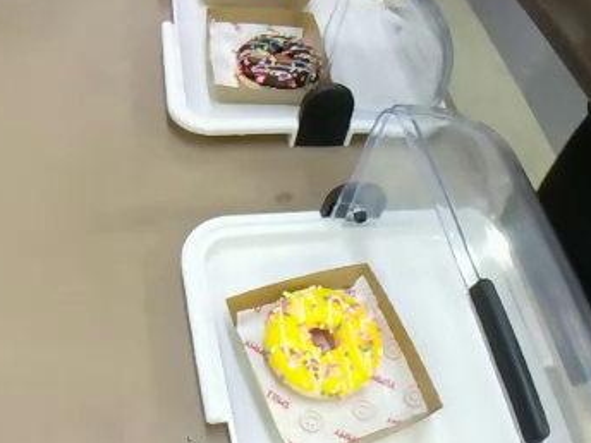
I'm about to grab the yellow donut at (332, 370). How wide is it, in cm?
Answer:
Approx. 9.1 cm
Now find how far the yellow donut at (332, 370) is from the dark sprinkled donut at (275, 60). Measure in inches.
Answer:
Approx. 13.8 in
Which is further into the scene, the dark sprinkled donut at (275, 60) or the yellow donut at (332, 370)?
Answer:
The dark sprinkled donut
